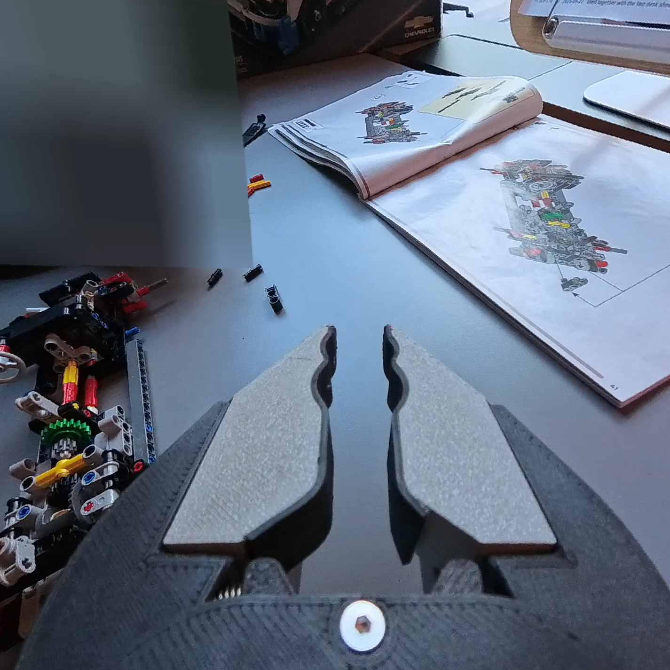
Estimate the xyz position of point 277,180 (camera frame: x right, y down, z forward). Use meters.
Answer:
(-0.059, -0.161, 0.429)

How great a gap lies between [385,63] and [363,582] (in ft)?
2.269

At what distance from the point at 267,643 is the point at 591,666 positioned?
0.040 meters

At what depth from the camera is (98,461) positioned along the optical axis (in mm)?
200

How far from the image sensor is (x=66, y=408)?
0.214 metres

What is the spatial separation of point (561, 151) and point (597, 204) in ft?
0.262

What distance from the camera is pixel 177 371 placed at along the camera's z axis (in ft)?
0.860

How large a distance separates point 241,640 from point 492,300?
0.217 metres

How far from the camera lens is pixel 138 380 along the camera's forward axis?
9.92 inches

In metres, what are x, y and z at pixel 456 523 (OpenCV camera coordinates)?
(0.022, 0.034, 0.063)

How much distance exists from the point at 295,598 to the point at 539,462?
0.182ft

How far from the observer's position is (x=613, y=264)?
220 mm

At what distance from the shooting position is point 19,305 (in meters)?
0.381

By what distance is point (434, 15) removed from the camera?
61.9 centimetres

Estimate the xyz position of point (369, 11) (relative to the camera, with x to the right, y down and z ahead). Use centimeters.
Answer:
(5.9, -49.8, 63.9)

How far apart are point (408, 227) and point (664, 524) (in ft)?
0.773

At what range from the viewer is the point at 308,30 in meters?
0.676

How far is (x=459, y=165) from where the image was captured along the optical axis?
1.127 ft
